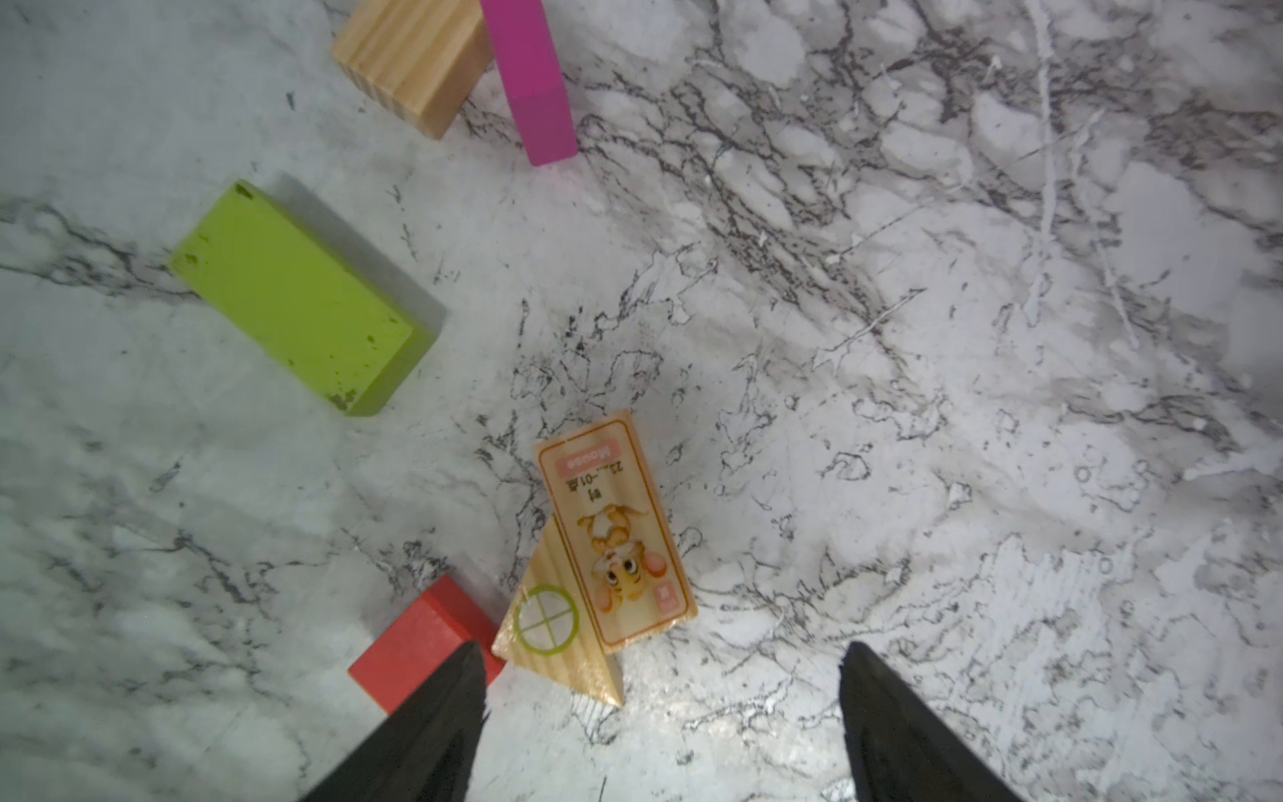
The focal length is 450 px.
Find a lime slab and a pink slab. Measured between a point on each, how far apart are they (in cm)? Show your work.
Lime slab: pixel (298, 298), depth ≈ 12.1 cm
Pink slab: pixel (532, 75), depth ≈ 11.2 cm
Offset in the image plane ≈ 8.3 cm
Depth offset = 12.1 - 11.2 = 0.9 cm
Straight-line distance = √(offset in the image plane² + depth offset²) = √(8.3² + 0.9²) = 8.3 cm
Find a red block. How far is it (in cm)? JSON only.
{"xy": [423, 645], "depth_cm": 12.4}
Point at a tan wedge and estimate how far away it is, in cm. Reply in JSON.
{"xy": [555, 632], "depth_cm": 12.7}
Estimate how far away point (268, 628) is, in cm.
13.4
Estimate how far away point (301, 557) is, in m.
0.135
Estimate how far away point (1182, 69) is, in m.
0.159
